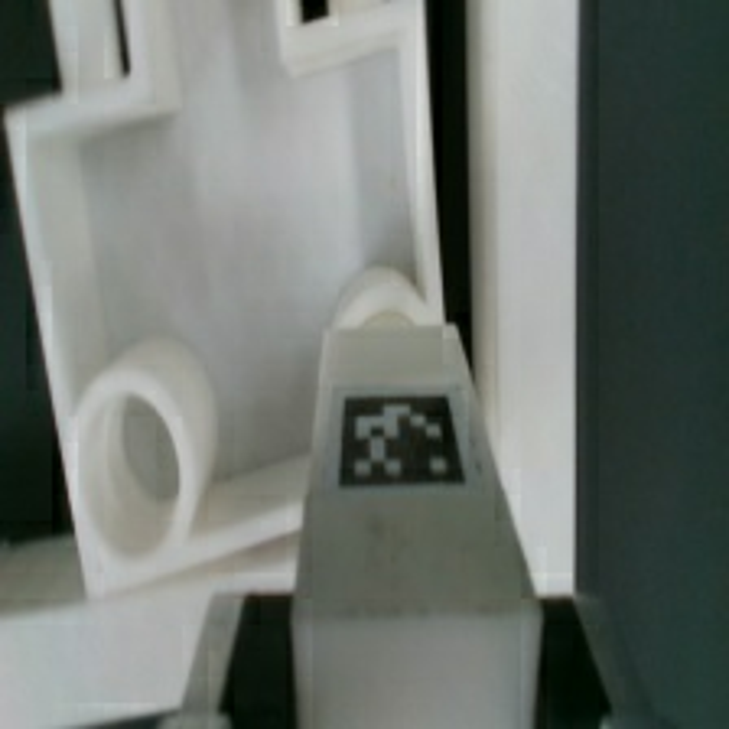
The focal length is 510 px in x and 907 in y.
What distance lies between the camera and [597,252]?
168 mm

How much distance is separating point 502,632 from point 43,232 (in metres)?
0.128

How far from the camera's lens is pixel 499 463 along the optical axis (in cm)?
14.4

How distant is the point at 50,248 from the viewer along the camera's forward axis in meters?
0.137

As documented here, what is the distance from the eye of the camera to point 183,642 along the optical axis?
14.3 cm

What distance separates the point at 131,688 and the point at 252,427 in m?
0.054

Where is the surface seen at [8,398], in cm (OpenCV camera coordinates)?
(-11.4, 0.7, 16.2)

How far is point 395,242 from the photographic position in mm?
164

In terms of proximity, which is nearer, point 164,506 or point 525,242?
point 525,242

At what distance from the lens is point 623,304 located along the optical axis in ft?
0.561

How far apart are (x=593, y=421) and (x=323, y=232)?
9.8 cm

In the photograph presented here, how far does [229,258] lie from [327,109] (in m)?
0.040

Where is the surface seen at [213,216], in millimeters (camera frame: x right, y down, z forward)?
(-49, -25, 160)

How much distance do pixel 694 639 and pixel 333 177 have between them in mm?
159

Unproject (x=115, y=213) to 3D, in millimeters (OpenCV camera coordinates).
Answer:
(-78, -25, 158)

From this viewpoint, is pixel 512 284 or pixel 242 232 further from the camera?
pixel 242 232

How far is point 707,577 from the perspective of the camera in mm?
184

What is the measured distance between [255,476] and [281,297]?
0.034m

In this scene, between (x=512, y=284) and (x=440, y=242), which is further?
(x=440, y=242)

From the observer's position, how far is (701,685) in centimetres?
18.9

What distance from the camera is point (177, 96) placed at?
0.492 feet
